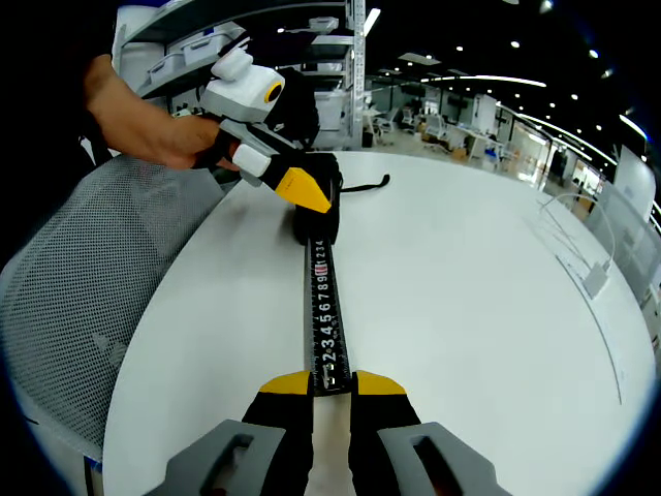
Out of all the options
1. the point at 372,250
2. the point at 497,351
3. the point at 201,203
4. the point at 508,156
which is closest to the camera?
the point at 497,351

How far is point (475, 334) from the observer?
0.485ft

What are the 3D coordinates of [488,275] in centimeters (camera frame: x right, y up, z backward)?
(17.1, -1.4, -19.9)

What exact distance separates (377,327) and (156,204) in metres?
0.30

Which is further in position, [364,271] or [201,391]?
[364,271]

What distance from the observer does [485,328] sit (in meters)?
0.15

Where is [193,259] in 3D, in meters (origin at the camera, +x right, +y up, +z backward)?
(-0.156, 0.003, -0.210)

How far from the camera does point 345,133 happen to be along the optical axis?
102.3 cm

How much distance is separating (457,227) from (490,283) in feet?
0.34

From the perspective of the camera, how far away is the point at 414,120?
4139 mm

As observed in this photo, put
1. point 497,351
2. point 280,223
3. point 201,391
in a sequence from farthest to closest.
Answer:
point 280,223 → point 497,351 → point 201,391

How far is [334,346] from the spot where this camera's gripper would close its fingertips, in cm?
1.2

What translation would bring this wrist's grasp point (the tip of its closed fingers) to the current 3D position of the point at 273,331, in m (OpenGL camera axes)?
(-0.049, 0.011, -0.027)

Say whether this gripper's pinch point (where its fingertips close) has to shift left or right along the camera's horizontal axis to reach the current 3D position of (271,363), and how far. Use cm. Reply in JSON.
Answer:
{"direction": "left", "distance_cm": 4.6}

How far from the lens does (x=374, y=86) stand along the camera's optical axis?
397.0 centimetres

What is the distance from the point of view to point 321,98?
2.984 ft

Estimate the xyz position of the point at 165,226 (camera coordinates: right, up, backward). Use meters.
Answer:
(-0.225, 0.048, -0.228)

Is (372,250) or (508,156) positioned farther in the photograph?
(508,156)

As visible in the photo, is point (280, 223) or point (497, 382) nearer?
point (497, 382)

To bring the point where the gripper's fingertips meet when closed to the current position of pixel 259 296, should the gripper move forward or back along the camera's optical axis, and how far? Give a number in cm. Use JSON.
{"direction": "forward", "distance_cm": 5.1}

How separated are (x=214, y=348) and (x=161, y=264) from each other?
0.544 ft

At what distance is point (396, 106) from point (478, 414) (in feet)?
19.51

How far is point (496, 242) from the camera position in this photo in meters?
0.25

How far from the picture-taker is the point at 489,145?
3.26 metres

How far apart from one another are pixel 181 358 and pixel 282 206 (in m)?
0.23

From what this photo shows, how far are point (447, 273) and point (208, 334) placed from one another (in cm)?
22.6

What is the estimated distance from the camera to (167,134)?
14.8cm
